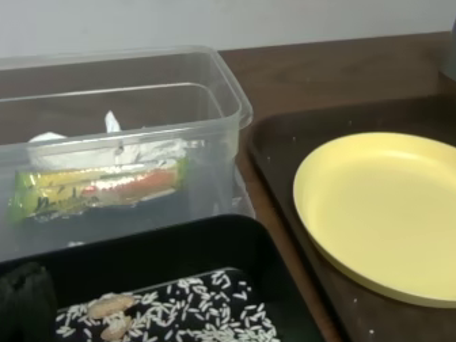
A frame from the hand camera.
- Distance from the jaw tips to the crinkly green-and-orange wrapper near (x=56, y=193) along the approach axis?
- 0.143 m in the pointing direction.
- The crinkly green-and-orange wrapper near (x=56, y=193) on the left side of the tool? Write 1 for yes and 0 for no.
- 1
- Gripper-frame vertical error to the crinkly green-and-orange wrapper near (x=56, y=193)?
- It's 0.076 m down in the gripper's frame.
